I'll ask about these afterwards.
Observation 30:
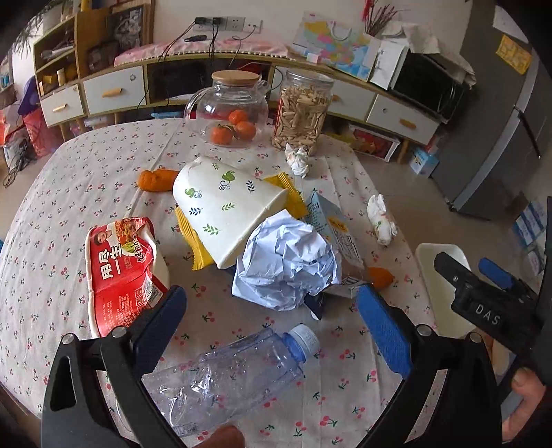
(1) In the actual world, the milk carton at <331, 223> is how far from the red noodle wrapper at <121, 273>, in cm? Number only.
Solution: 21.8
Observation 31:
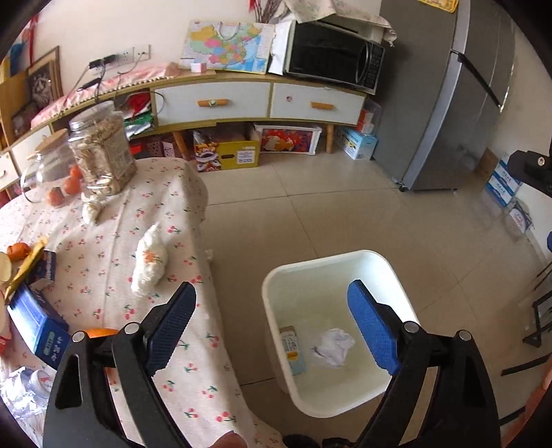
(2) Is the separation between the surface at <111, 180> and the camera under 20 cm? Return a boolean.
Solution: false
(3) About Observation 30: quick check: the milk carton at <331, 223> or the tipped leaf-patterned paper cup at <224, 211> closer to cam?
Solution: tipped leaf-patterned paper cup
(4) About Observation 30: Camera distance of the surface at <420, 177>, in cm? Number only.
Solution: 109.7
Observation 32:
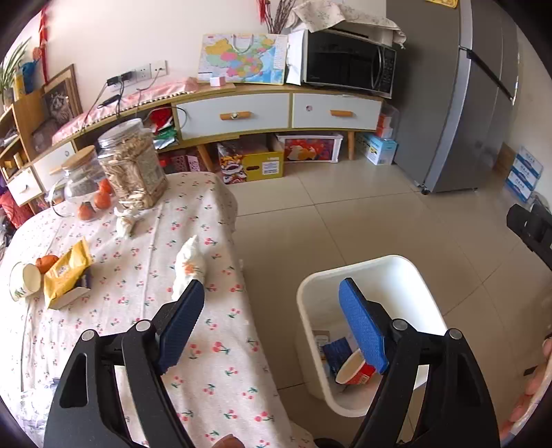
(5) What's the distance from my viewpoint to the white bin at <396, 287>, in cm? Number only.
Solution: 34.4
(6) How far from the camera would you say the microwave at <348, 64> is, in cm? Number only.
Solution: 64.8
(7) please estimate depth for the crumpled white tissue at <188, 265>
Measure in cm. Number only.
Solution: 23.4
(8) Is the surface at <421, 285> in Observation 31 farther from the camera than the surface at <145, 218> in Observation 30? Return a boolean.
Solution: true
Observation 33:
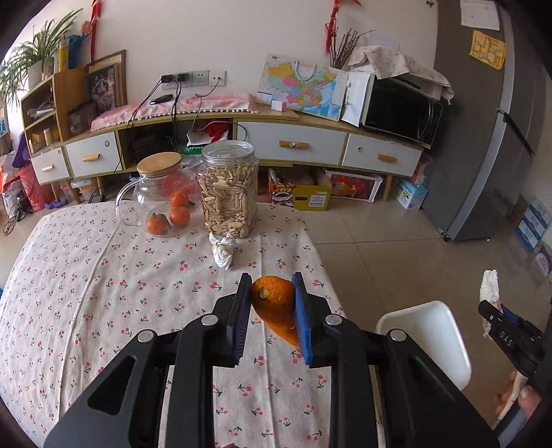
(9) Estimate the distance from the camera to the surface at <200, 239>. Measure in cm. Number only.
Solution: 35.9
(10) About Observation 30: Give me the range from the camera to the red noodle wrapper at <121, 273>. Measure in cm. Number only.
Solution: 16.2
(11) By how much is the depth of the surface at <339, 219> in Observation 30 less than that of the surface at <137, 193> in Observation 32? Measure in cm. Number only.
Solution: 7.3
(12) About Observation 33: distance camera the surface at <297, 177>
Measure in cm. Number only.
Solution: 102.4
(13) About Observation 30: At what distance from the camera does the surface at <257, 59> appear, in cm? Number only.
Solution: 64.6
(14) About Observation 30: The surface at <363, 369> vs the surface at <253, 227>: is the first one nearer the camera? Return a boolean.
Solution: false
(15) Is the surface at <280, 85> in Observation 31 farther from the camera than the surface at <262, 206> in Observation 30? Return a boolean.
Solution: true
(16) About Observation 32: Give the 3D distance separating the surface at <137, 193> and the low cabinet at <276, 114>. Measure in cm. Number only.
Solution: 70.4
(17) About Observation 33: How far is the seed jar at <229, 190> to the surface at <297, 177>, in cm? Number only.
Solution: 75.3
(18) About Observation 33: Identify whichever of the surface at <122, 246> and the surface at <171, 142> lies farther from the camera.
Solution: surface at <171, 142>
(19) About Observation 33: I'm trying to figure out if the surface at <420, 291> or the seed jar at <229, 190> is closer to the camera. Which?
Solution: seed jar at <229, 190>
